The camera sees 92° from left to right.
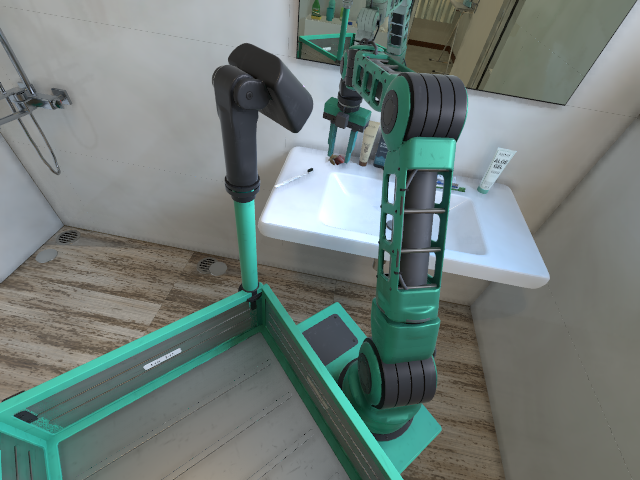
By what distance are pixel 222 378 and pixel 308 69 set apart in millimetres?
1009

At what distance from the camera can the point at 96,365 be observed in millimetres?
505

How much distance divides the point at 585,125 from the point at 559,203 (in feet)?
1.14

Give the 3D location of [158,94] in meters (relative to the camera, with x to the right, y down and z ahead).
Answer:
(-0.653, -0.588, 1.242)

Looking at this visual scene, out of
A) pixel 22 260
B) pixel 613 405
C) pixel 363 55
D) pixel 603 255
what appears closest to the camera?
pixel 363 55

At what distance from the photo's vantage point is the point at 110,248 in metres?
1.90

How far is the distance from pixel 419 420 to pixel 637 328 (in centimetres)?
73.2

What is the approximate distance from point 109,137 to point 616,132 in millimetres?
2047

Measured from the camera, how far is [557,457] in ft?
3.52

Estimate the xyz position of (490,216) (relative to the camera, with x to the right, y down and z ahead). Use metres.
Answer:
(0.619, -0.085, 1.115)

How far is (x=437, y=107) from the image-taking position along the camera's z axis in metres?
0.42

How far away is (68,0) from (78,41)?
5.05 inches

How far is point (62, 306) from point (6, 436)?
4.743 ft

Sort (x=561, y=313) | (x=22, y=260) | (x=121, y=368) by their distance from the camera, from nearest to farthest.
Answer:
1. (x=121, y=368)
2. (x=561, y=313)
3. (x=22, y=260)

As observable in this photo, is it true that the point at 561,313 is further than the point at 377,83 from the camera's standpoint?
Yes

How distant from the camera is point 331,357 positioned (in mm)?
786

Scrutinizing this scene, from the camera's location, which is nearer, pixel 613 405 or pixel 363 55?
pixel 363 55

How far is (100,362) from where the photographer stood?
508mm

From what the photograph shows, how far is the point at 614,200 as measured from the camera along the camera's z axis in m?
1.05

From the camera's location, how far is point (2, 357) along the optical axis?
55.57 inches

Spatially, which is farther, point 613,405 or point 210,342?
point 613,405

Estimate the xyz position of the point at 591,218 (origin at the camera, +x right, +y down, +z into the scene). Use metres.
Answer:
(0.994, -0.079, 1.125)

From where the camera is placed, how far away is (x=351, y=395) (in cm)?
62.1
